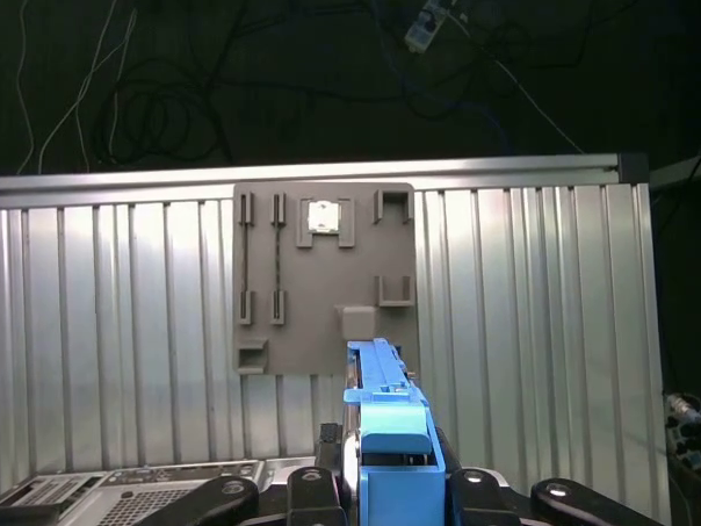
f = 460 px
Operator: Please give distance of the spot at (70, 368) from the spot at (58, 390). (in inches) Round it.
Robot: 1 in.
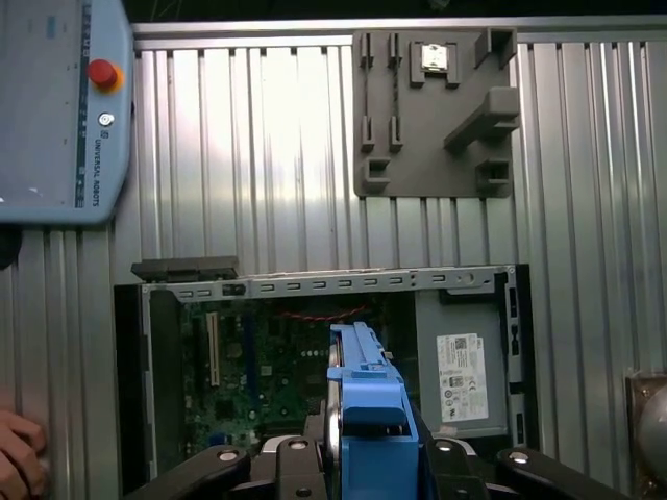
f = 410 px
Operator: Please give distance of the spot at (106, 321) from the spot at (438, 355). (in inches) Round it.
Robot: 16 in.
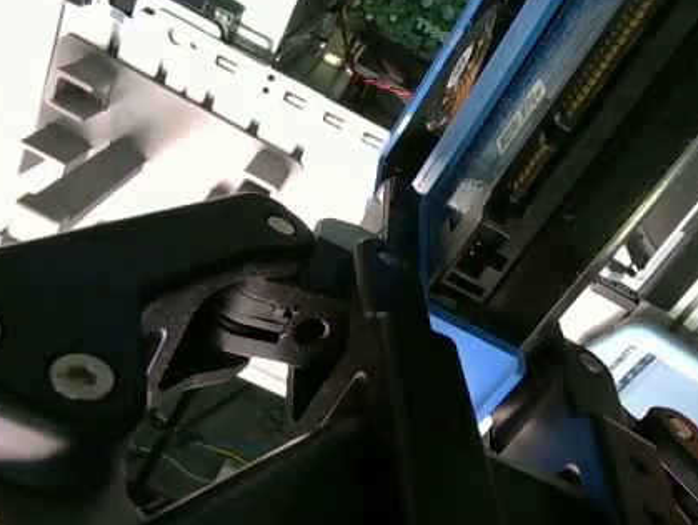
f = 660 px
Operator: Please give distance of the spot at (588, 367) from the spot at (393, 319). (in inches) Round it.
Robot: 2 in.
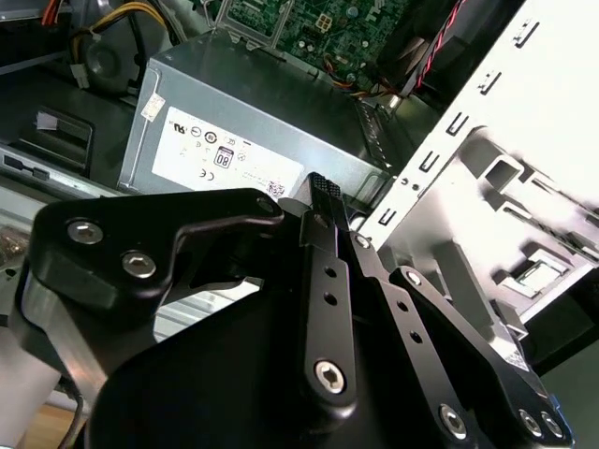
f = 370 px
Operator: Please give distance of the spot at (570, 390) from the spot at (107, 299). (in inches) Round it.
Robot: 87 in.
